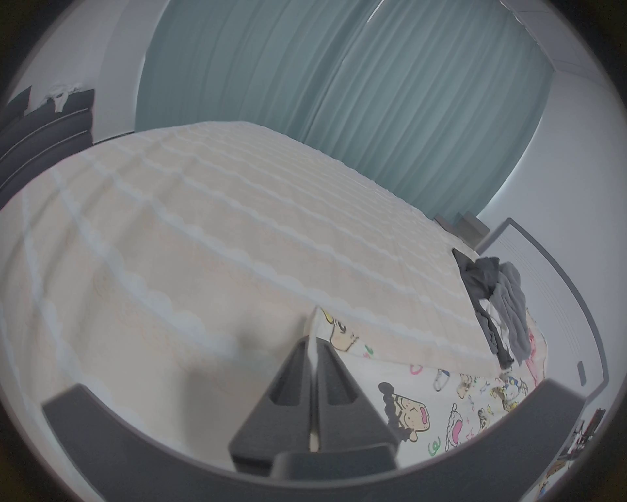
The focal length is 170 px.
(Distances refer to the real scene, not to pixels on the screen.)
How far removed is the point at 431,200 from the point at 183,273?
1.64 m

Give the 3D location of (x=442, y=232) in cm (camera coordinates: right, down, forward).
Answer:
(78.4, -11.8, 86.5)

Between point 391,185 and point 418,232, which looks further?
point 391,185

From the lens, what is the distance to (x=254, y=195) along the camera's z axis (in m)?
0.24

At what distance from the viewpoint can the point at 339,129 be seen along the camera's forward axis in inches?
38.09

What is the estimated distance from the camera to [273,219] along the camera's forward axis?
0.730ft

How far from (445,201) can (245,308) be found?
171.5cm

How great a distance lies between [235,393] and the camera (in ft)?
0.26

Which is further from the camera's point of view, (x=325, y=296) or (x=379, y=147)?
(x=379, y=147)

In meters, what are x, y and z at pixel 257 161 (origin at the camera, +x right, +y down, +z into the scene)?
(-0.129, -0.209, 0.356)

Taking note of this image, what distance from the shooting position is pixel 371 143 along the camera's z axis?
1.01 metres

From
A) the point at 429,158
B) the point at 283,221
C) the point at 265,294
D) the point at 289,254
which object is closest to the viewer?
the point at 265,294

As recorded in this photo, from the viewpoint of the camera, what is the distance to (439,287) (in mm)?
310

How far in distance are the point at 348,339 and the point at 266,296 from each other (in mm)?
75

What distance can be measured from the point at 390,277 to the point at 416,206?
4.458ft

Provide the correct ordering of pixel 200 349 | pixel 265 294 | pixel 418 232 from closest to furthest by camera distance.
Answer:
pixel 200 349, pixel 265 294, pixel 418 232

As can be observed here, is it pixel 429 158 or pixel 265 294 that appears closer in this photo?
pixel 265 294

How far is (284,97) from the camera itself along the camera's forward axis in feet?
2.79

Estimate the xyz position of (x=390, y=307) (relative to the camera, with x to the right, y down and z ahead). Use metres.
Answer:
(0.097, 0.070, 0.197)

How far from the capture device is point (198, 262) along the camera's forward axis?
12.9cm

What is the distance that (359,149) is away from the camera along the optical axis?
3.413 ft

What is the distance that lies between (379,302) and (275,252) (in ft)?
0.45

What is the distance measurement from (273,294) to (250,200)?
0.494 ft
